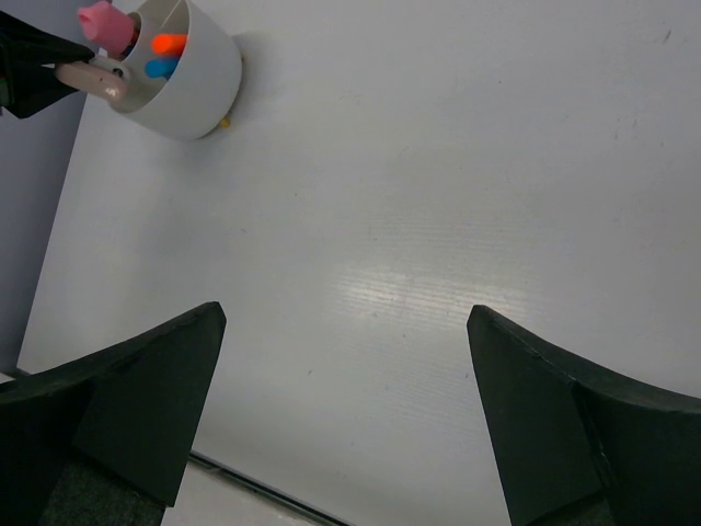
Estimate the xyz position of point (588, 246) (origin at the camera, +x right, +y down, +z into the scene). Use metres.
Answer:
(0.161, -0.010, 0.301)

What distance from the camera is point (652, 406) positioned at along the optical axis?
0.211 feet

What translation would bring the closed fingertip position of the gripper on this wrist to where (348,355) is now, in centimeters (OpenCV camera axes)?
(-0.4, 6.5, 22.9)

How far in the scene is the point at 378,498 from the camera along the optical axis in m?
0.34

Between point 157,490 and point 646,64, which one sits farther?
point 646,64

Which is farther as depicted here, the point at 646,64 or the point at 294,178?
the point at 294,178

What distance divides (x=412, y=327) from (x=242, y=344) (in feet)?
0.62

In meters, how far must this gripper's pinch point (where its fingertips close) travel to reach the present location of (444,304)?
0.21

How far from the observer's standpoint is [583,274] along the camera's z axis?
29.9cm

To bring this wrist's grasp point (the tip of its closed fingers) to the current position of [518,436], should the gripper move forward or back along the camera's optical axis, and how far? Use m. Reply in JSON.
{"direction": "back", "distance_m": 0.046}

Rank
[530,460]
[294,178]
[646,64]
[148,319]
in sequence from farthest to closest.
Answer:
[148,319], [294,178], [646,64], [530,460]

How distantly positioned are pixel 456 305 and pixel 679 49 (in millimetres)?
238

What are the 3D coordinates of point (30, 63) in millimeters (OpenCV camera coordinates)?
(-290, -173, 374)

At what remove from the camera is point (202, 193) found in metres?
0.52

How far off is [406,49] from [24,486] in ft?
1.41

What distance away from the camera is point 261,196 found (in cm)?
47.0

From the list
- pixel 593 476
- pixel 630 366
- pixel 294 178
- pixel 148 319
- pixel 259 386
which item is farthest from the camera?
pixel 148 319

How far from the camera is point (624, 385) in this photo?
8.0 cm

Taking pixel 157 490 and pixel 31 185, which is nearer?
pixel 157 490

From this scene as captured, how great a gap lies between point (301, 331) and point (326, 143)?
19.1 centimetres

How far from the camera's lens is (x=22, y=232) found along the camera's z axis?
2.272ft

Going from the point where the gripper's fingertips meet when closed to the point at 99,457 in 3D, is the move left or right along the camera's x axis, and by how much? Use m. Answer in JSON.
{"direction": "left", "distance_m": 0.044}

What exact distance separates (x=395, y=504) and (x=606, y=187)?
28.5 centimetres

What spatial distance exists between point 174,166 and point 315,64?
23.3 cm

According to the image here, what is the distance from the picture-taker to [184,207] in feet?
1.75

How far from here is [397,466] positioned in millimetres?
338

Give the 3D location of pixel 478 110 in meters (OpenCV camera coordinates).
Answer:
(0.100, -0.127, 0.363)
